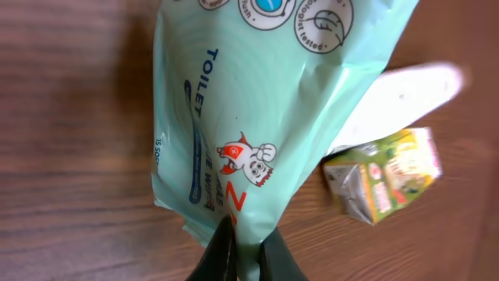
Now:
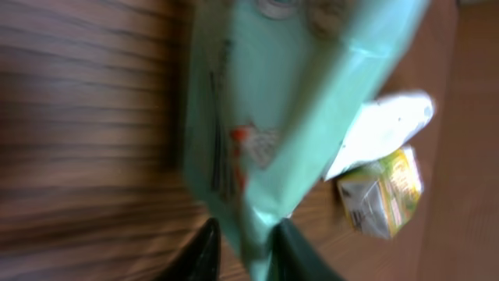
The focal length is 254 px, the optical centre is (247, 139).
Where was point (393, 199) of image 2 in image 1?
[378, 184]
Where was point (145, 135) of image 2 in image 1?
[102, 128]
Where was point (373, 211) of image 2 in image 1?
[356, 196]
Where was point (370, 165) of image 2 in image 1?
[360, 148]
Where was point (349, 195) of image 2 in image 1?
[333, 179]
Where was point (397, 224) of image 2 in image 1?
[382, 209]
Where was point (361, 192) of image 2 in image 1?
[343, 176]
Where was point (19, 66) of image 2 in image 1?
out of view
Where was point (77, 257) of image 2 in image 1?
[54, 219]
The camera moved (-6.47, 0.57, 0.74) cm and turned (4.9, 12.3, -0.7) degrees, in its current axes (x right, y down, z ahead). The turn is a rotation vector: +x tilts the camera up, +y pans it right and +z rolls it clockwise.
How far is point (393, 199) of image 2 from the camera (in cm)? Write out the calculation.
Match in image 1: (378, 184)
Lens distortion: small
Without the rotation = (378, 184) rotated by (-4.9, -12.3, 0.7) degrees = (316, 203)
Shift in x = 316 − 393 = -77 px
Pixels from centre = 316 − 247 = 69 px
Depth = (focal length × move right − pixels from centre × move ahead) ÷ shift = (254 × (-6.47) − 69 × 0.74) ÷ (-77) = (-1643.38 − 51.06) ÷ (-77) = -1694.44 ÷ (-77) = 22.0 cm
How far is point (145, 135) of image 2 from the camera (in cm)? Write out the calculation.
Match in image 1: (102, 128)
Lens distortion: small
Without the rotation = (102, 128) rotated by (-4.9, -12.3, 0.7) degrees = (18, 147)
Shift in x = 18 − 145 = -127 px
Pixels from centre = 18 − 247 = -229 px
Depth = (focal length × move right − pixels from centre × move ahead) ÷ shift = (254 × (-6.47) − (-229) × 0.74) ÷ (-127) = (-1643.38 − (-169.46)) ÷ (-127) = -1473.92 ÷ (-127) = 11.6 cm
